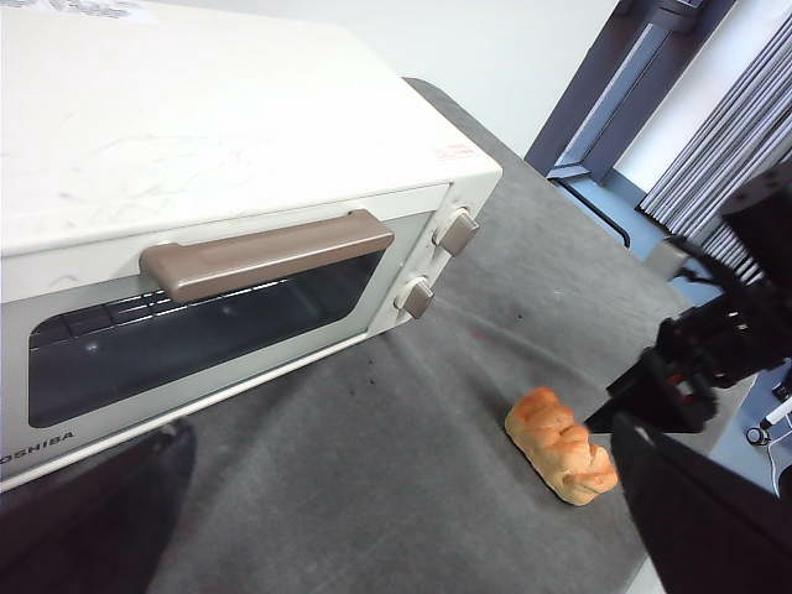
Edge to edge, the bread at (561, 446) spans 59 millimeters.
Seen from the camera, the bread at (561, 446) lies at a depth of 478 millimeters.
